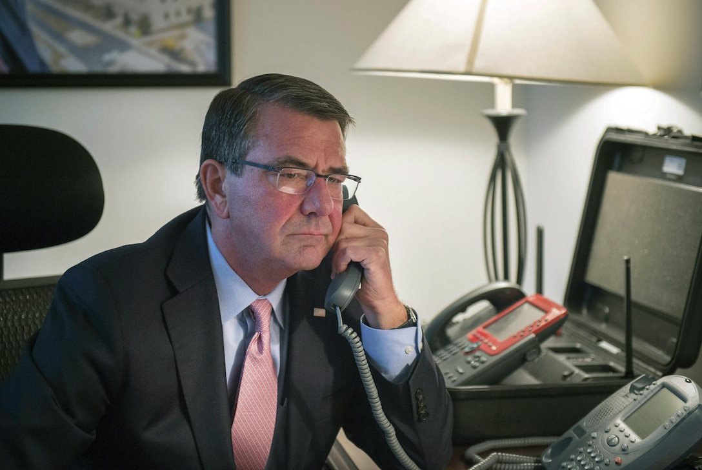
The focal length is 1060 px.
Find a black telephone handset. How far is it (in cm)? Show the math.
Location: (343, 287)
Opposite edges: (328, 310), (359, 263)
Apparent span = sqrt((359 - 328)^2 + (310 - 263)^2) = 56 px
Actual span: about 6.9 cm
Depth = focal length * actual span / apparent span = 1060 * 6.9 / 56 = 130.6 cm
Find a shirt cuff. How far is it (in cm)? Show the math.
Location: (392, 349)
Opposite edges: (361, 336), (415, 359)
Apparent span = sqrt((415 - 361)^2 + (359 - 336)^2) = 59 px
Actual span: about 7.5 cm
Depth = focal length * actual span / apparent span = 1060 * 7.5 / 59 = 134.7 cm
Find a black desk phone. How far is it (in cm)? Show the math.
Location: (500, 342)
Opposite edges: (444, 376), (561, 305)
Apparent span = sqrt((561 - 444)^2 + (376 - 305)^2) = 137 px
Actual span: about 18.7 cm
Depth = focal length * actual span / apparent span = 1060 * 18.7 / 137 = 144.7 cm
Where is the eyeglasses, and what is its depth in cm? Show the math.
Location: (308, 178)
Opposite edges: (237, 161), (357, 188)
Apparent span = sqrt((357 - 237)^2 + (188 - 161)^2) = 123 px
Actual span: about 14.9 cm
Depth = focal length * actual span / apparent span = 1060 * 14.9 / 123 = 128.4 cm
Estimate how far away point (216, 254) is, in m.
1.356
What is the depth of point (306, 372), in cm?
135.3
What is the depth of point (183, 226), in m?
1.392
